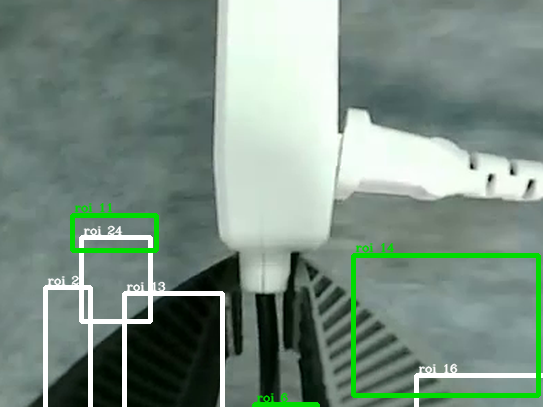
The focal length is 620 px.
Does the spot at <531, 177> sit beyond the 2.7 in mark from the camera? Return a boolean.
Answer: True
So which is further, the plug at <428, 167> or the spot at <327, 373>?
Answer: The plug at <428, 167>.
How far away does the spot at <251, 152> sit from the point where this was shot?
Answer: 4.2 in.
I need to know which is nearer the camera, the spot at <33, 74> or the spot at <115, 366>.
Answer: The spot at <115, 366>.
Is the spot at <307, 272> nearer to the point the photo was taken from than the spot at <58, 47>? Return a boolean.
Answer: True
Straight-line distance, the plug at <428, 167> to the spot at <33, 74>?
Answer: 4.1 in.
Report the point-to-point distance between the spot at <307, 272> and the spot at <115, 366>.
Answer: 1.6 in.
